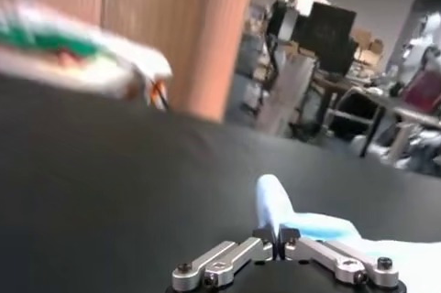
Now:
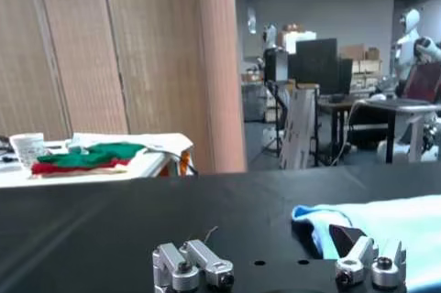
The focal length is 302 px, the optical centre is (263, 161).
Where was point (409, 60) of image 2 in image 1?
[415, 64]
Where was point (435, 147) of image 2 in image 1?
[410, 158]
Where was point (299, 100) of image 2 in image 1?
[295, 66]
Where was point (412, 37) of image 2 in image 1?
[426, 41]
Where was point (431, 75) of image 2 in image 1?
[435, 86]
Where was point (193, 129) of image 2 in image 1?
[177, 57]
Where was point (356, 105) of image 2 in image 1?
[351, 91]
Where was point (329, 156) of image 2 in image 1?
[306, 132]
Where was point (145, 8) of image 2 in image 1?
out of view
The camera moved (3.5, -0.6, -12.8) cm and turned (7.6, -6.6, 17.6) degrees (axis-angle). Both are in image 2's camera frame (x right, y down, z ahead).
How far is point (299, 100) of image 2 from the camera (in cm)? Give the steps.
In image 1: (295, 66)
Lens distortion: small
Corrected for the turn = (295, 66) rotated by (-7.6, 6.6, -17.6) degrees = (305, 97)
Disparity in x = 305 - 299 = 6 px, too small to triangulate
Depth ≈ 273.4 cm
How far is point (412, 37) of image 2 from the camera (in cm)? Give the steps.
In image 1: (426, 41)
Lens distortion: small
Corrected for the turn = (426, 41) rotated by (-7.6, 6.6, -17.6) degrees = (423, 30)
Disparity in x = 423 - 412 = 11 px
Pixels from centre = 423 - 263 = 160 px
Depth = (focal length * move right - pixels from centre * move ahead) / disparity = (302 * 3.5 - 160 * (-12.8)) / 11 = (1057 - (-2048)) / 11 = 3105 / 11 = 282.3 cm
